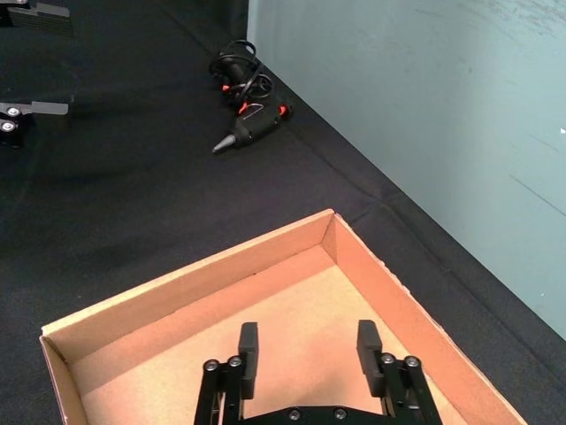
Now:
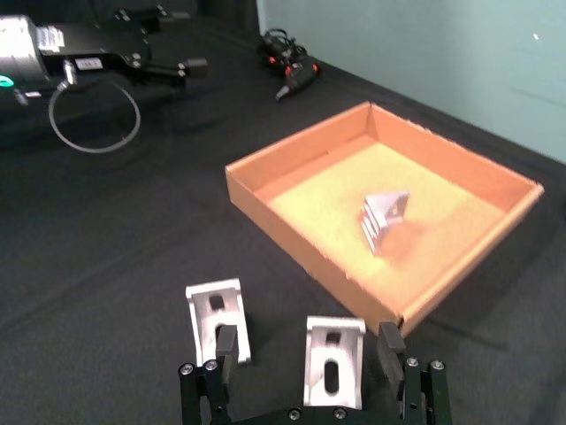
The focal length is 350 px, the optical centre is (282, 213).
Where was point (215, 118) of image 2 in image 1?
[112, 166]
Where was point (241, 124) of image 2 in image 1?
[147, 186]
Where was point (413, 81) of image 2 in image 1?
[407, 132]
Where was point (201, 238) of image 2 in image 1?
out of view
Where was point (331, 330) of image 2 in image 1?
out of view
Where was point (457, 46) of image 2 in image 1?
[468, 111]
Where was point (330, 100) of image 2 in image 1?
[289, 167]
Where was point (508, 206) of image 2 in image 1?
out of view
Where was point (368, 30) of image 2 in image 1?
[370, 57]
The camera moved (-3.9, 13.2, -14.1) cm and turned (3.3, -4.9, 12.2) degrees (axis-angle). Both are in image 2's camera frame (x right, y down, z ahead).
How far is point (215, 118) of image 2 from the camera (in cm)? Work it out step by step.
In image 1: (112, 166)
Lens distortion: small
With the camera's turn undone = (112, 166) rotated by (-3.3, 4.9, -12.2) degrees = (144, 220)
Disparity in y = 220 - 118 = 102 px
Pixels from centre = 220 - 213 = 7 px
Depth = (focal length × move down - pixels from centre × move ahead) / disparity = (350 × 13.2 - 7 × (-14.1)) / 102 = (4620 - (-98.7)) / 102 = 4718.7 / 102 = 46.3 cm
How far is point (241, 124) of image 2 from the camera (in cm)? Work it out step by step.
In image 1: (147, 186)
Lens distortion: small
With the camera's turn undone = (147, 186) rotated by (-3.3, 4.9, -12.2) degrees = (180, 232)
Disparity in y = 232 - 124 = 108 px
Pixels from centre = 232 - 213 = 19 px
Depth = (focal length × move down - pixels from centre × move ahead) / disparity = (350 × 13.2 - 19 × (-14.1)) / 108 = (4620 - (-267.9)) / 108 = 4887.9 / 108 = 45.3 cm
